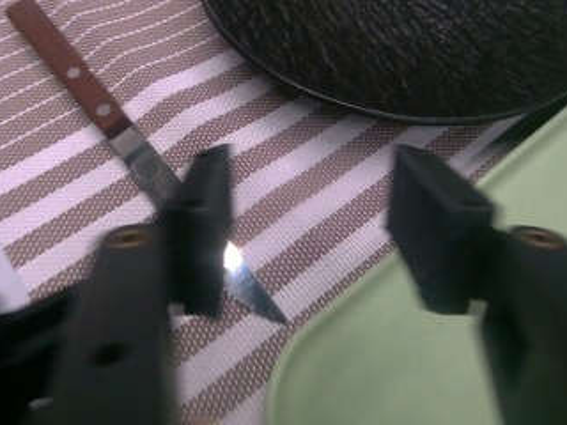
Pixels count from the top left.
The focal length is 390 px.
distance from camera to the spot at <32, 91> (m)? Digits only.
0.182
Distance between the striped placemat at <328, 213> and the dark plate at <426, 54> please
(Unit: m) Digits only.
0.091
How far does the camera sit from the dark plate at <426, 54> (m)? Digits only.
0.178
